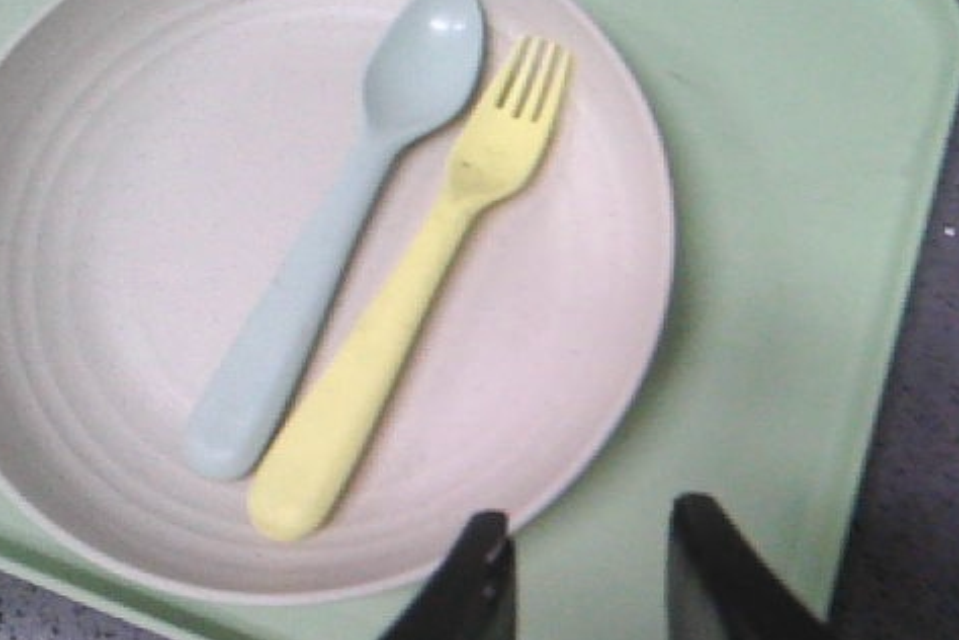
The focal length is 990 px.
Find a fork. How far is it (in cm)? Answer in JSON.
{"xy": [306, 466], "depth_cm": 26.3}
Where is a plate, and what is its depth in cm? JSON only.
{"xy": [144, 152], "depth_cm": 29.6}
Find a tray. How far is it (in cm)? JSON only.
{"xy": [798, 51], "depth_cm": 32.0}
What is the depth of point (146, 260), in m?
0.285
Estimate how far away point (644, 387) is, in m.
0.284
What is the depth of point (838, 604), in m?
0.269
